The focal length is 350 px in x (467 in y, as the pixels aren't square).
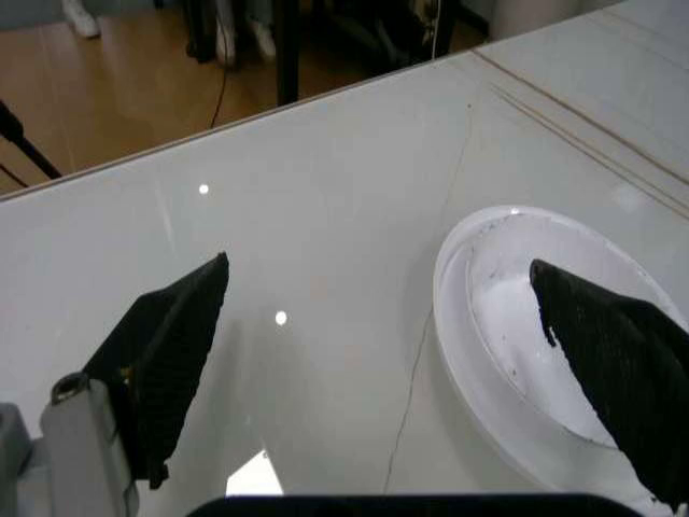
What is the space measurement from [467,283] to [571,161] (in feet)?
0.39

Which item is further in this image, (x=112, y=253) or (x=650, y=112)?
(x=650, y=112)

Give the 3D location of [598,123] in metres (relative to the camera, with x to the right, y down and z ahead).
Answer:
(0.164, -0.067, 0.220)

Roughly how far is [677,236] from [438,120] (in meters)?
0.12

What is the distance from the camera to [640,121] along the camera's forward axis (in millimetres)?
228

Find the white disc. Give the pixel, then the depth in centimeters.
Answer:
[537, 346], 11.9 centimeters

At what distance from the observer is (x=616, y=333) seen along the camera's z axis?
0.277 feet

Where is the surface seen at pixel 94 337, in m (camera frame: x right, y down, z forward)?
(-0.082, 0.019, 0.112)

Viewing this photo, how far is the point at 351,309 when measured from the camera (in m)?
0.13

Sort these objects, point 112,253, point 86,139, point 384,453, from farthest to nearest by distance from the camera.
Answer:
point 86,139
point 112,253
point 384,453

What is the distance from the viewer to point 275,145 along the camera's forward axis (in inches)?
6.82

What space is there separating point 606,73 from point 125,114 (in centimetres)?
166.5

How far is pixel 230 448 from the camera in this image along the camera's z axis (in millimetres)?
99

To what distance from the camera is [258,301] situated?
12.6 cm

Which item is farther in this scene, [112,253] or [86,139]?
[86,139]

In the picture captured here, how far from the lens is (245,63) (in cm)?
175.7

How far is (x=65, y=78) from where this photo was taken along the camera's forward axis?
1.54 metres

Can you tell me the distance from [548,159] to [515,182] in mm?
32
